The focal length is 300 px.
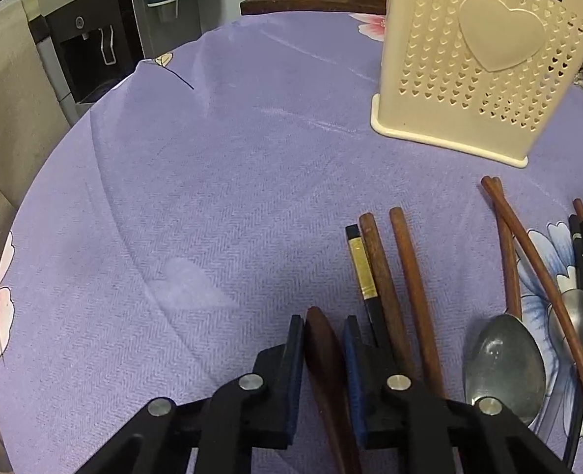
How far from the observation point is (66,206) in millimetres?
184

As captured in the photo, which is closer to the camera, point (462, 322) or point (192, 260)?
point (462, 322)

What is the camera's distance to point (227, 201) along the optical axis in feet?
0.563

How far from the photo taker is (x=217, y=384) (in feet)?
0.378

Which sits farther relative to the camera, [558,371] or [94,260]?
[94,260]

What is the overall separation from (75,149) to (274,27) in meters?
0.288

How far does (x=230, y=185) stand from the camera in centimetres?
17.9

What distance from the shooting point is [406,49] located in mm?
146

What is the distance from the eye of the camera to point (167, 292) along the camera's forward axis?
0.141 meters

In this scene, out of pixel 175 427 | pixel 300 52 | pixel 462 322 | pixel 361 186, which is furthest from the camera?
pixel 300 52

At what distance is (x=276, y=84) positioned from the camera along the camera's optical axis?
0.248 m

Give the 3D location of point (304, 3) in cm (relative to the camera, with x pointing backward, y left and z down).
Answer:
(-51.9, -1.2, -51.3)

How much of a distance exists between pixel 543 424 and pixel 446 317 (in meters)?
0.081

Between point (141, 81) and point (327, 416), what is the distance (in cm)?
35.6

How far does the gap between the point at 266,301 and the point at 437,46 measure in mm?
171

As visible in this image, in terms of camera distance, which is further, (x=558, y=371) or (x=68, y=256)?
(x=68, y=256)

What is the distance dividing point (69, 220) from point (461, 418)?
24.4 cm

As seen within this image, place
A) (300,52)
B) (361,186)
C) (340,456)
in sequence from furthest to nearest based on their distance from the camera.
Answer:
(300,52)
(361,186)
(340,456)

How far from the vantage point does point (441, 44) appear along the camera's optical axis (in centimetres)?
13.5

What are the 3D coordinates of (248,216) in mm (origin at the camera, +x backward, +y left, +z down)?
(-165, 24, -11)

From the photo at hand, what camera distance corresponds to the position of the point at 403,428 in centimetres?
6.0

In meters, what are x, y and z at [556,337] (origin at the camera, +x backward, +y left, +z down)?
(-0.109, -0.141, 0.053)

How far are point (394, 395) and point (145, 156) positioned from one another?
8.59 inches
